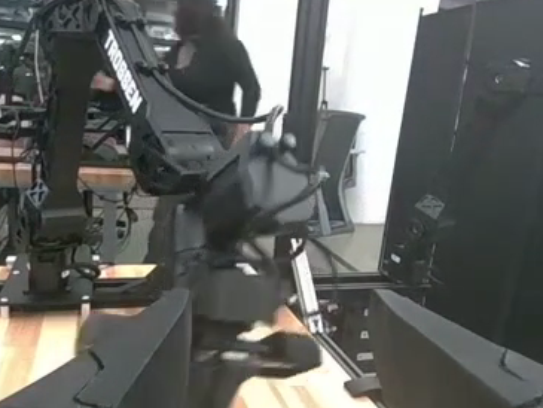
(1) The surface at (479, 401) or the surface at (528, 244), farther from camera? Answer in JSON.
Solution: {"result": "surface at (528, 244)"}
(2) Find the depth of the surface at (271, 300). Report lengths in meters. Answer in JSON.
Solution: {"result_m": 0.32}
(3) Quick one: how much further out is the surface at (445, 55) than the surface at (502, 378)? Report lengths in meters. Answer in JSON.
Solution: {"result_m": 2.60}
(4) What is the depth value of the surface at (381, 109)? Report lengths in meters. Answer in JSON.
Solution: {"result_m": 3.72}
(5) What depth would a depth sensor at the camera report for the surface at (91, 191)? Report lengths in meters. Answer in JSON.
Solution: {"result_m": 1.84}
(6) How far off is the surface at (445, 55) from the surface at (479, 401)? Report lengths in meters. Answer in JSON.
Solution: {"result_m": 2.87}
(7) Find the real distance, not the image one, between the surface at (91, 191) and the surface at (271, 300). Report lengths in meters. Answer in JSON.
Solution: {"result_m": 1.67}
